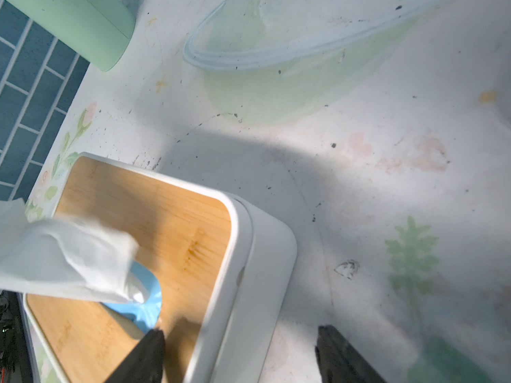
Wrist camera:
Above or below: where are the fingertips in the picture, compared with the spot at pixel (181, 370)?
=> above
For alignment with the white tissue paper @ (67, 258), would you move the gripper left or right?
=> left
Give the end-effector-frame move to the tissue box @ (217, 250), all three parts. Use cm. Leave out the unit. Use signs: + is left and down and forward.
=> 0.8, -3.2, 1.2
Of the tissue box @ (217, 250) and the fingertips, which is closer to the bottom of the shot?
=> the fingertips
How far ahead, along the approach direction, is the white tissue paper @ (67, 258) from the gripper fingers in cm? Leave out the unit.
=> 2.0
